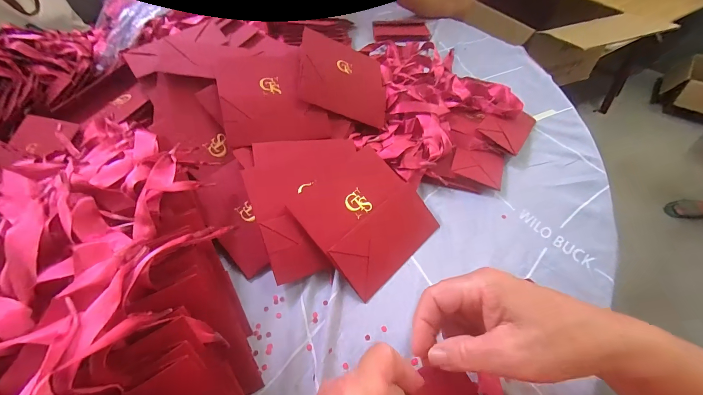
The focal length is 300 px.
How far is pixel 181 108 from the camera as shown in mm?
403

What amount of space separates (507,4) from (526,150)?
1442 millimetres

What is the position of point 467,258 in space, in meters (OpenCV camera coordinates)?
(0.138, 0.072, 0.357)

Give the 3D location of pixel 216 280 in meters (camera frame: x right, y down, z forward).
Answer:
(-0.118, 0.073, 0.263)

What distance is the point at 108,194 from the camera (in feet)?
0.870

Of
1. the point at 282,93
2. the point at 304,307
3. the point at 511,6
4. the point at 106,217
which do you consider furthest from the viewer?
the point at 511,6

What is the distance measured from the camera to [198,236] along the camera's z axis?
23.2 cm

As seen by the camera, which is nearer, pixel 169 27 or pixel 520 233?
pixel 520 233

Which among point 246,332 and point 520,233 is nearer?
point 246,332

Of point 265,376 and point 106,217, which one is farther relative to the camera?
point 265,376

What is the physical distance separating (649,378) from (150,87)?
1.869ft

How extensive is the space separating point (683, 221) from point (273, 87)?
2219 mm

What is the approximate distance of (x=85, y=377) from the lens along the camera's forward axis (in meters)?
0.156

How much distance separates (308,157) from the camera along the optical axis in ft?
1.312

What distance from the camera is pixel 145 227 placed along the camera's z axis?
0.242 m

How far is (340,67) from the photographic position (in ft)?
1.551

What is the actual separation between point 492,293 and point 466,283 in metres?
0.019

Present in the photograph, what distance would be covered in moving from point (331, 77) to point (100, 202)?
0.330 meters

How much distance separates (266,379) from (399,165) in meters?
0.289

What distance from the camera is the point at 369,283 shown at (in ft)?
1.067

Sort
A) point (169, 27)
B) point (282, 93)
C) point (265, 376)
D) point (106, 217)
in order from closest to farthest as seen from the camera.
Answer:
point (106, 217) < point (265, 376) < point (282, 93) < point (169, 27)

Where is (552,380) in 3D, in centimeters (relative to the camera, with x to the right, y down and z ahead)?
(11.8, 10.8, 17.6)

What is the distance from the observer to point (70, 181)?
0.812ft
